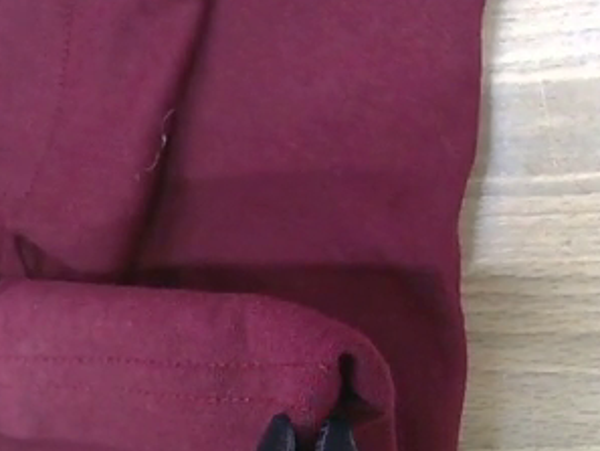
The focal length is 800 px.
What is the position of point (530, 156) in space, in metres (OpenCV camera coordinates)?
(0.059, -0.017, 0.203)

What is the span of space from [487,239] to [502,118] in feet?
0.10

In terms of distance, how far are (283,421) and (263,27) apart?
116mm

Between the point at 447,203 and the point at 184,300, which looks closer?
the point at 184,300

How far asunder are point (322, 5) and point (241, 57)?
26 millimetres

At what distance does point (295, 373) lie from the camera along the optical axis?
5.78 inches

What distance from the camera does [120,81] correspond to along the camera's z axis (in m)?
0.23

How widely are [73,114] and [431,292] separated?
0.11 metres

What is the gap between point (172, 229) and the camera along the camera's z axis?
9.17 inches

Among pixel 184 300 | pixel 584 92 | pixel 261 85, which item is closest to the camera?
pixel 184 300

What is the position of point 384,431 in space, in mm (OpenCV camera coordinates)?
(17, 42, 156)

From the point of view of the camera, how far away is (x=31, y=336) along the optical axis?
0.577ft

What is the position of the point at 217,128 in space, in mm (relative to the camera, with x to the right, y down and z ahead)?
(-22, -26, 225)

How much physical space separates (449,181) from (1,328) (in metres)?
0.11

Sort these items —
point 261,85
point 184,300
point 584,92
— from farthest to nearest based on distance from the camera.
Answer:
point 261,85
point 584,92
point 184,300

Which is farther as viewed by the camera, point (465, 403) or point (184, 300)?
point (465, 403)

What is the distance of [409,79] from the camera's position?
0.21 meters

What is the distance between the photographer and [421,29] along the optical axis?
0.20 meters

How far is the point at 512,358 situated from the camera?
20.9 centimetres

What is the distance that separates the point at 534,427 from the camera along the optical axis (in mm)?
208

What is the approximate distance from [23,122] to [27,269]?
4.3 cm

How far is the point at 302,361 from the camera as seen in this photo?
0.15 metres
